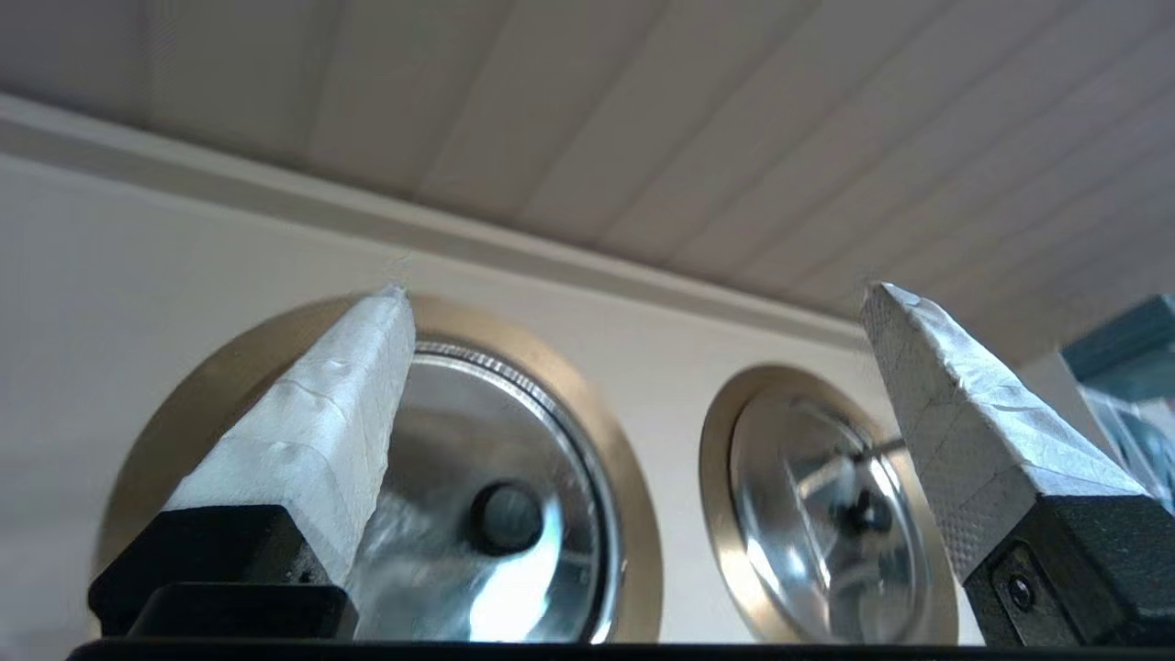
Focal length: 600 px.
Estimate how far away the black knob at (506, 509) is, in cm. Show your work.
Real size ~ 3.9 cm
Edges: (506, 482), (506, 554)
Apparent size = 554 - 482 = 72 px
Distance from the camera = focal length * real size / apparent size = 600 * 3.9 / 72 = 32.5 cm
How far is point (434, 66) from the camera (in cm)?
33.4
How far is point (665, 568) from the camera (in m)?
0.401
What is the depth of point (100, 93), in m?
0.322
